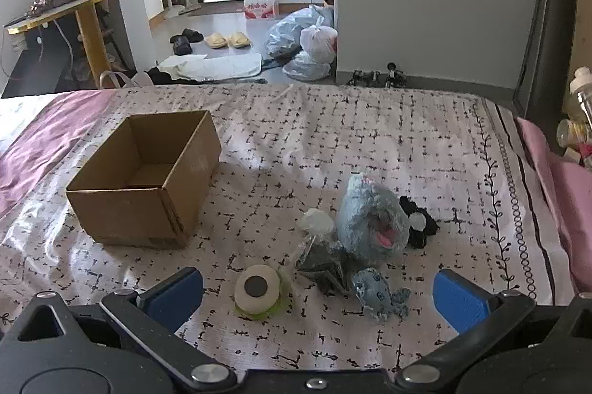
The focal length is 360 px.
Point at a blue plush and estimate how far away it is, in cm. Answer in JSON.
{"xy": [372, 222], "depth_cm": 39.7}
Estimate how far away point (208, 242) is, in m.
0.45
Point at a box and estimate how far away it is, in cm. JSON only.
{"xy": [155, 211], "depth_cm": 38.8}
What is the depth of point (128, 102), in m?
0.77
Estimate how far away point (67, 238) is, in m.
0.45
